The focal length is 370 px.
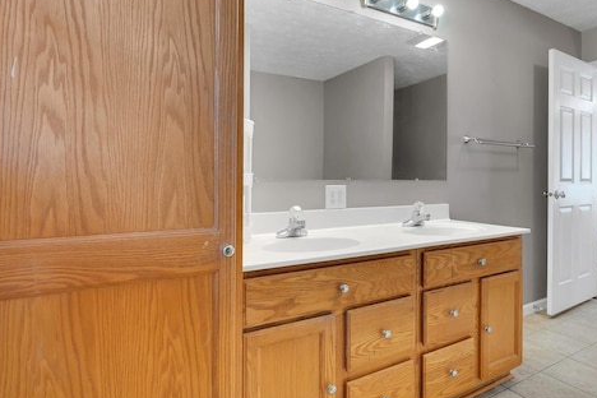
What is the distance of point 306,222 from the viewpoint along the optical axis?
72.8 inches

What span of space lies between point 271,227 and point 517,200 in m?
2.03

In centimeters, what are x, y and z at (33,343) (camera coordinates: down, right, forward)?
(33, -60, 94)

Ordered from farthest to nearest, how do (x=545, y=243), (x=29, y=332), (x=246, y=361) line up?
1. (x=545, y=243)
2. (x=246, y=361)
3. (x=29, y=332)

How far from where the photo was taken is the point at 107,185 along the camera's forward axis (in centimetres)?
98

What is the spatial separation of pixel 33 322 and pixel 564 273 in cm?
322

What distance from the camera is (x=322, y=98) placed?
6.01 ft

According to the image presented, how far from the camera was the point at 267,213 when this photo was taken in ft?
5.79

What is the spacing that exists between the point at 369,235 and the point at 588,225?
240cm

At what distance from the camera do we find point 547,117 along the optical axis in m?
2.78

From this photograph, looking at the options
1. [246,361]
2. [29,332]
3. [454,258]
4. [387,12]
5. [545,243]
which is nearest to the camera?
[29,332]

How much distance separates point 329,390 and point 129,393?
62 centimetres

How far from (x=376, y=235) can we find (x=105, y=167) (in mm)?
1159

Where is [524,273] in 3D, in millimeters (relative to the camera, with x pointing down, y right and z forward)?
(578, 1757, 2727)

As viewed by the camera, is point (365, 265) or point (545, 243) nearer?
point (365, 265)

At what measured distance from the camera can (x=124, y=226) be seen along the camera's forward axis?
3.29ft

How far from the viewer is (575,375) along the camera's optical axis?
1.91 metres

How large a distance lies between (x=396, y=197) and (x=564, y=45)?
2.34 metres

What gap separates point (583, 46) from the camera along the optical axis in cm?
305

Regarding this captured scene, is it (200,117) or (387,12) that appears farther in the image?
(387,12)

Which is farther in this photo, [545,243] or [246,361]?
[545,243]

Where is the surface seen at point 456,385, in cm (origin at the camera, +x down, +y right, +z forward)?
(82, 70, 163)

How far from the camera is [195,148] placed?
1.05 meters
